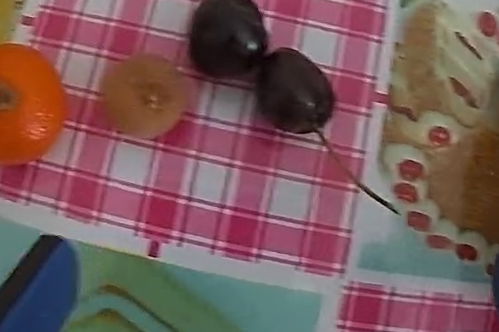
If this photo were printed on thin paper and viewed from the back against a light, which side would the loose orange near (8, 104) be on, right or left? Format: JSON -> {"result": "right"}
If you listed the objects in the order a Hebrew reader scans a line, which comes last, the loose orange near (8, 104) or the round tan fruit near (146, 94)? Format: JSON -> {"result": "the loose orange"}
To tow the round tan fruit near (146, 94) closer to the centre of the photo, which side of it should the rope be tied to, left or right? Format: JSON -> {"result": "right"}
